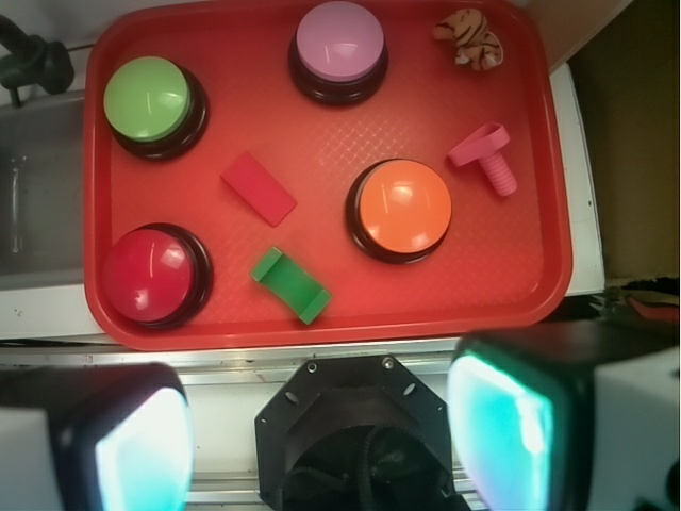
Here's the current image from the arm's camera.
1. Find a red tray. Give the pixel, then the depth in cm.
(511,281), 30.1 cm
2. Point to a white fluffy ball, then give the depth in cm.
I don't see a white fluffy ball.
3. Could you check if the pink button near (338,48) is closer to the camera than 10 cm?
No.
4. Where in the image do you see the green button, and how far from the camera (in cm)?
(152,104), 27.4 cm
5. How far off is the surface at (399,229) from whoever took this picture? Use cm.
Its depth is about 26.9 cm.
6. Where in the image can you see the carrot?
There isn't a carrot in this view.
